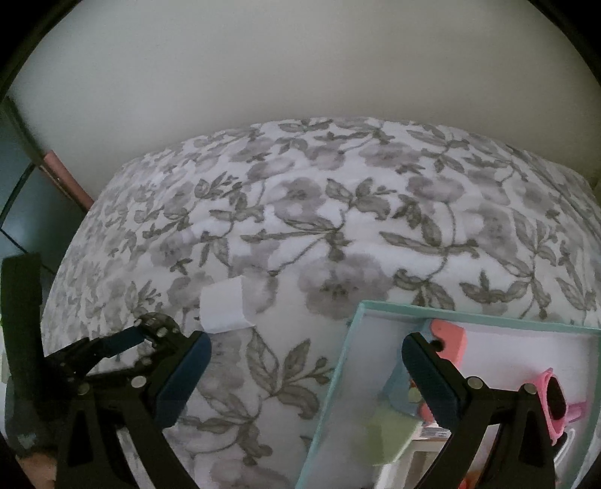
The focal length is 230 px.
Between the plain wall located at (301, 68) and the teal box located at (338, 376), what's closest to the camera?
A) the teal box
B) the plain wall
A
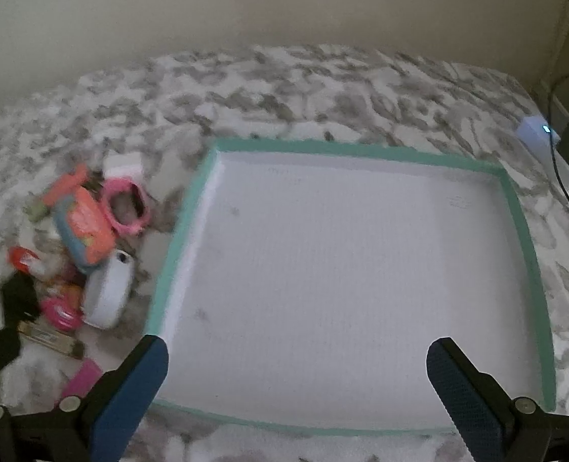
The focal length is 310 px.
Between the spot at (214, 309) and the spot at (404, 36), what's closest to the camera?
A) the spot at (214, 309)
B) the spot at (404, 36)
A
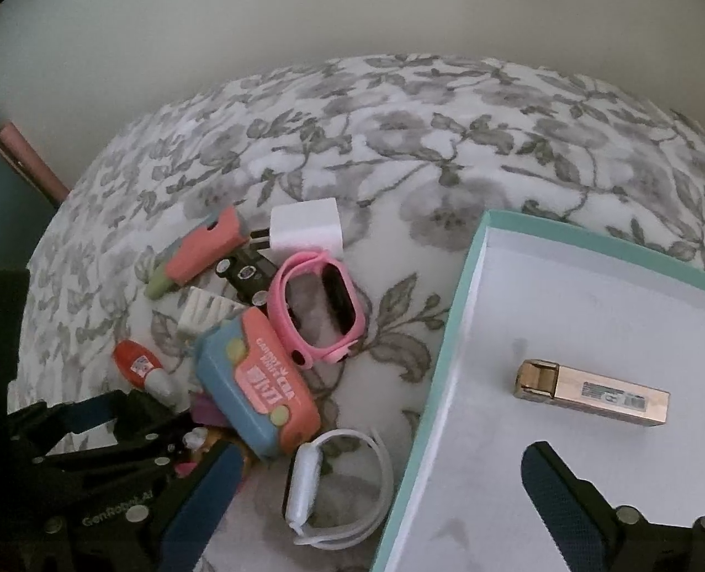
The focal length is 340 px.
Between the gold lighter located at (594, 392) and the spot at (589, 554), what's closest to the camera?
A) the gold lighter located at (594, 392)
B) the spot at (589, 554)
B
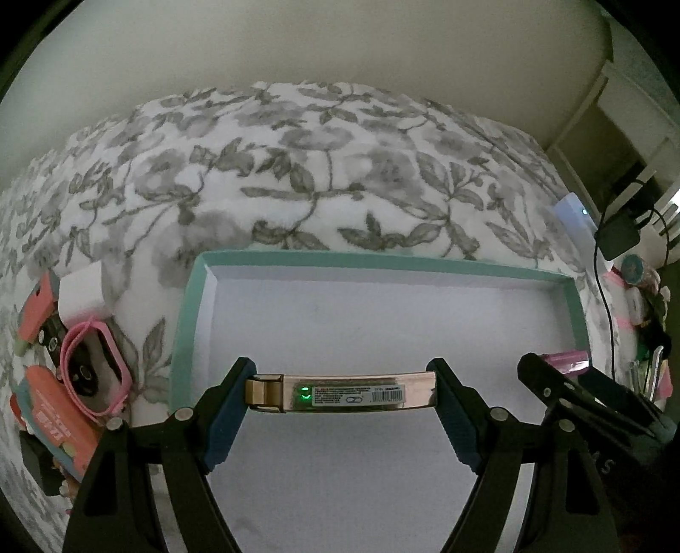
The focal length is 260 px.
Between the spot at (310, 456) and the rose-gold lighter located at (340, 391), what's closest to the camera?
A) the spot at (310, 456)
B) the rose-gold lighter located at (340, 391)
B
